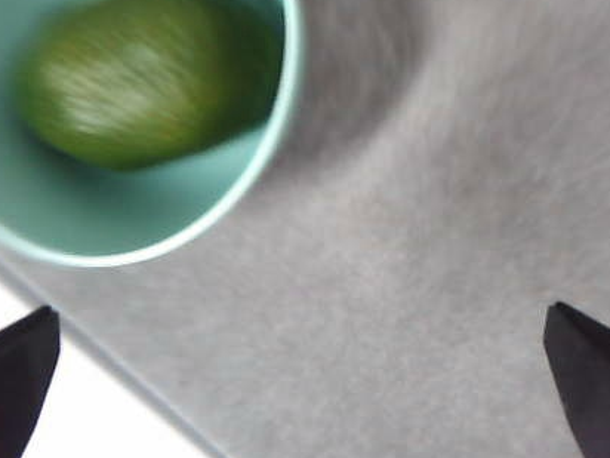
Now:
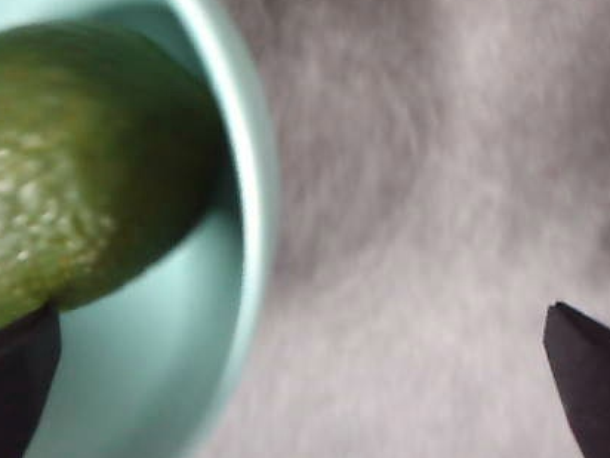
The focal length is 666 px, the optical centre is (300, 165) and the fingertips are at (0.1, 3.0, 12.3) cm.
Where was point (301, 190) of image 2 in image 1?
[316, 94]
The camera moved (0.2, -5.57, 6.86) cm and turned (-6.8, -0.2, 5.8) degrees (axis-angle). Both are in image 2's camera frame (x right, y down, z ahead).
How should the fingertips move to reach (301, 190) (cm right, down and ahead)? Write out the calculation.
In image 1: (316, 94)
Lens distortion: small
Without the rotation = (316, 94) rotated by (6.8, 0.2, -5.8) degrees = (307, 11)
Parallax in y = 11 − 190 = -179 px
Pixels from centre = 11 − 165 = -154 px
Depth = (focal length × move down − pixels from centre × move ahead) / parallax = (666 × (-5.57) − (-154) × 6.86) / (-179) = (-3709.62 − (-1056.44)) / (-179) = -2653.18 / (-179) = 14.8 cm
Right of the camera = (x − centre x) × depth / focal length = (301 − 300) × 14.8 / 666 = 0.0 cm
Down from the camera = (y − centre y) × depth / focal length = (190 − 165) × 14.8 / 666 = 0.6 cm
From the fingertips = (right, down, depth) − fingertips = (0.0, 0.6, 14.8) − (0.1, 3.0, 12.3) = (-0.1, -2.4, 2.5) cm
Between the fingers? no
